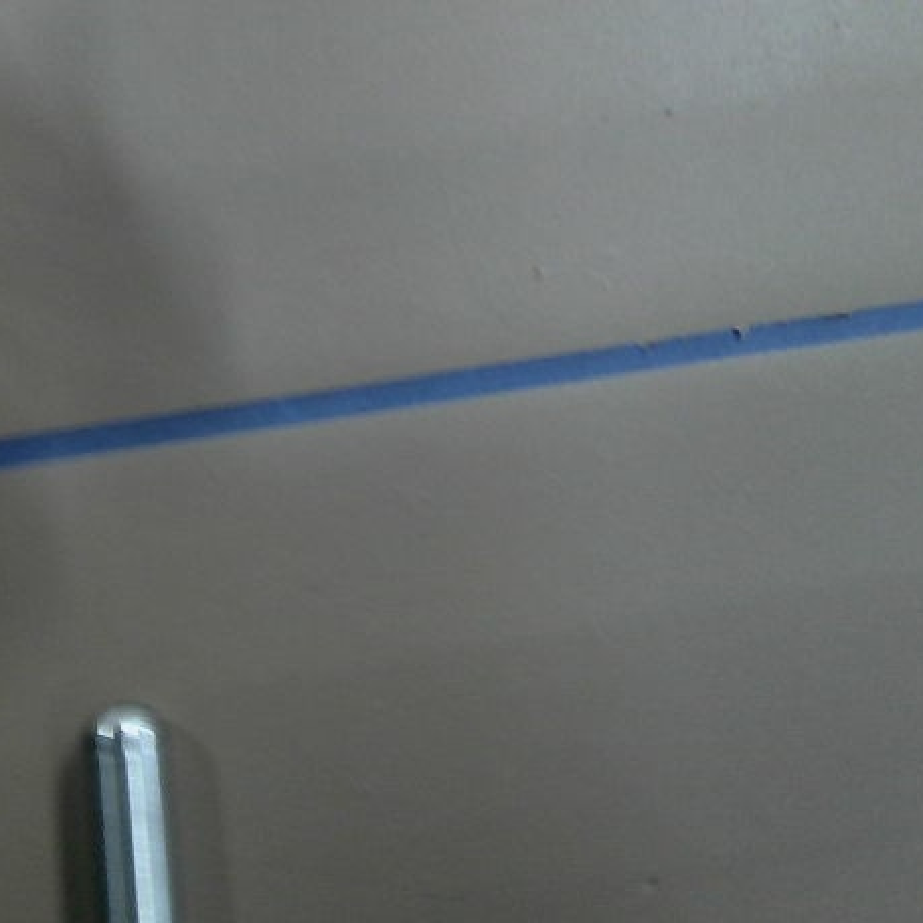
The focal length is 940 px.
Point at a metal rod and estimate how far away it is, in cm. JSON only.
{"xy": [130, 737], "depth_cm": 26.5}
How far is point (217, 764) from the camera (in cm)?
28.1
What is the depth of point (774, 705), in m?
0.287
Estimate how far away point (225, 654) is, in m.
0.285
